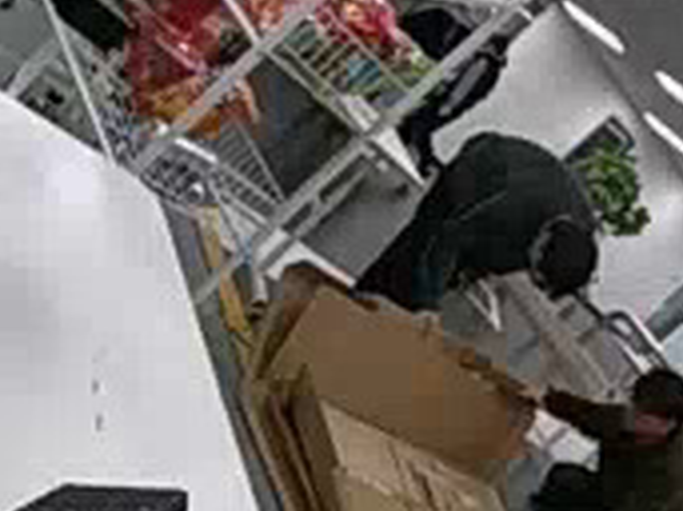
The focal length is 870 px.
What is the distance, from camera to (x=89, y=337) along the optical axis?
0.711m

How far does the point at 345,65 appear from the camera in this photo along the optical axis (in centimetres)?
130.2

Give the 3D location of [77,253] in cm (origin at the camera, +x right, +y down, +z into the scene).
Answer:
(-22.0, -0.2, 79.8)

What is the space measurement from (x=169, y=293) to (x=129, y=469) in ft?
0.888

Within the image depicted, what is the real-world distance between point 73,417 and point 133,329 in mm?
155

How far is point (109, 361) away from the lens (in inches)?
27.84

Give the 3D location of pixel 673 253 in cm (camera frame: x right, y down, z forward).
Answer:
(306.2, -1.3, 765.6)

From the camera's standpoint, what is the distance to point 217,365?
2.589 meters

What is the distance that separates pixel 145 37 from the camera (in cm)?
162.2

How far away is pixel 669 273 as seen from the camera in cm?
767.2

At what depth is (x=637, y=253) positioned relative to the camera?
7.652 metres

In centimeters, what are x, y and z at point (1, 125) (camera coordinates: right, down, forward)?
(-30.9, -12.2, 87.5)

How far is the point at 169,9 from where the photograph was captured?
1.723m

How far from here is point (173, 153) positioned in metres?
1.389
